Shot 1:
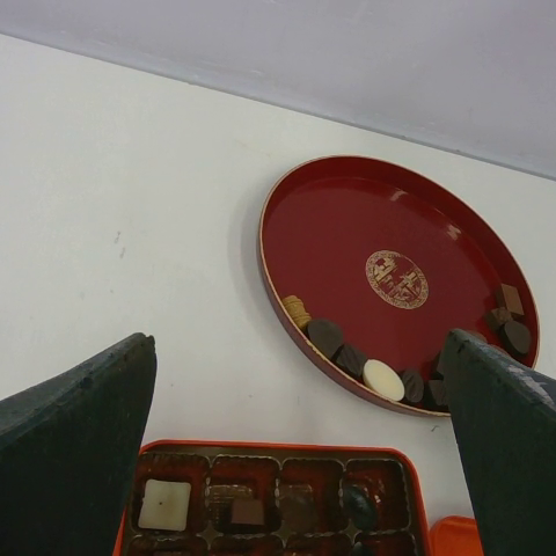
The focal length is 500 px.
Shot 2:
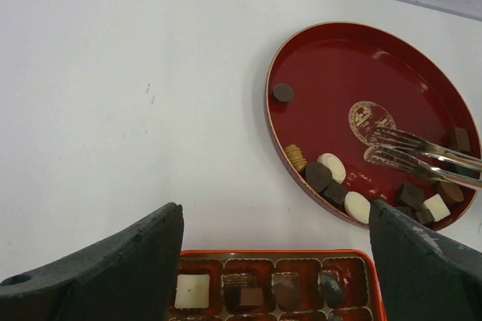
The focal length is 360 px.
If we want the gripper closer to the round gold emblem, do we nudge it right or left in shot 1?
right
